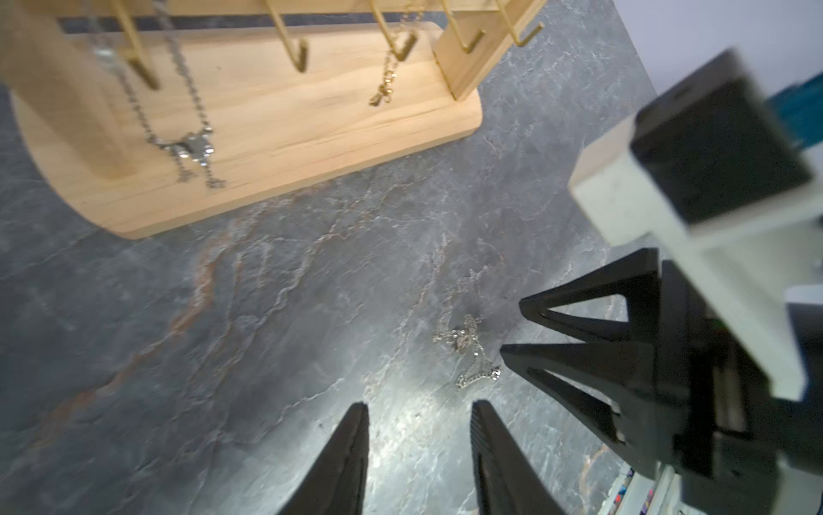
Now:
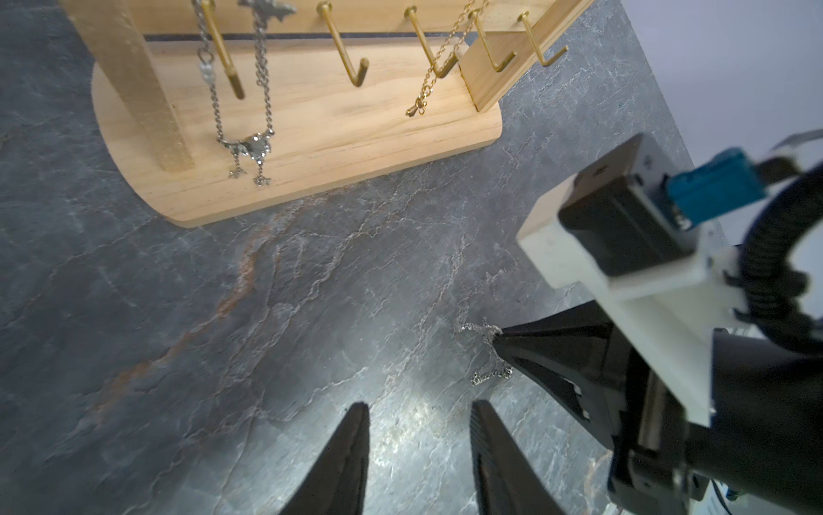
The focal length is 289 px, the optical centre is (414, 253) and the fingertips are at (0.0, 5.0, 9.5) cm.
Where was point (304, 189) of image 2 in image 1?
[266, 190]
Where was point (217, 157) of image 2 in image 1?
[164, 160]
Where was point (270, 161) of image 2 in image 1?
[224, 162]
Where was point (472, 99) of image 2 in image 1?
[449, 87]
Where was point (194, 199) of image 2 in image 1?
[138, 207]
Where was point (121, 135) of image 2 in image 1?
[43, 141]
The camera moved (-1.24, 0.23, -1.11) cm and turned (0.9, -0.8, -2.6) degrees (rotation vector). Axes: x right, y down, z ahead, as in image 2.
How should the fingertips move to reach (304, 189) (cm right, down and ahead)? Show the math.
Same point in image 1: (266, 190)
Lens distortion: small
Without the rotation = (266, 190) rotated by (-0.9, 0.8, 2.6) degrees = (274, 189)
Parallax in x = 274 - 304 = -30 px
Pixels from centre = 274 - 414 = -140 px
Depth = (focal length · move right - pixels from centre · move ahead) / parallax = (289 · (-1.24) - (-140) · (-1.11)) / (-30) = (-358.36 - 155.4) / (-30) = -513.76 / (-30) = 17.1 cm
Right of the camera ≈ -6.5 cm
Down from the camera ≈ -3.6 cm
Offset = (right, down, depth) - fingertips = (-6.5, -3.6, 17.1) - (0.0, 5.0, 9.5) = (-6.5, -8.6, 7.6) cm
Between the fingers? no
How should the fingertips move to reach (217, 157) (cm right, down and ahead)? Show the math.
Same point in image 1: (164, 160)
Lens distortion: small
Without the rotation = (164, 160) rotated by (-0.9, 0.8, 2.6) degrees = (177, 155)
Parallax in x = 177 - 217 = -40 px
Pixels from centre = 177 - 414 = -237 px
Depth = (focal length · move right - pixels from centre · move ahead) / parallax = (289 · (-1.24) - (-237) · (-1.11)) / (-40) = (-358.36 - 263.07) / (-40) = -621.43 / (-40) = 15.5 cm
Right of the camera ≈ -10.6 cm
Down from the camera ≈ -4.9 cm
Offset = (right, down, depth) - fingertips = (-10.6, -4.9, 15.5) - (0.0, 5.0, 9.5) = (-10.6, -9.9, 6.0) cm
Between the fingers? no
